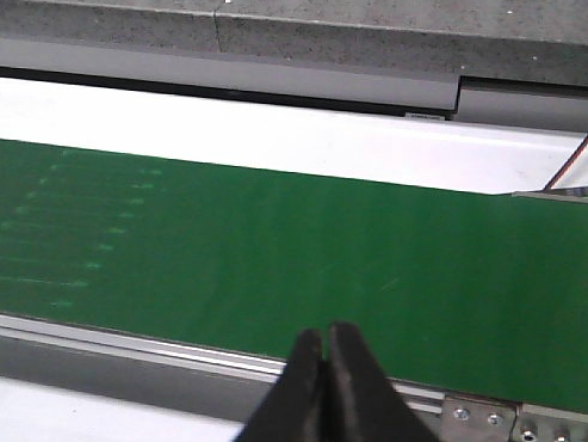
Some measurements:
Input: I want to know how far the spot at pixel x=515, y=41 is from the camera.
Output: 47.8 centimetres
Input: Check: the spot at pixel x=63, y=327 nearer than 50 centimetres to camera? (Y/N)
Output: Y
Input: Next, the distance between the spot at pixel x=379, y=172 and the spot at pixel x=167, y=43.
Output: 24.0 centimetres
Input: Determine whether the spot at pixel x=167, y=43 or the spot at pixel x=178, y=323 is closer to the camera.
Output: the spot at pixel x=178, y=323
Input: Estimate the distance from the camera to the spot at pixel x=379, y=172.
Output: 51.5 centimetres
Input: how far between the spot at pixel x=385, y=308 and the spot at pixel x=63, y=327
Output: 17.6 centimetres
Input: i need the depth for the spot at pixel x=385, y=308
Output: 32.1 centimetres
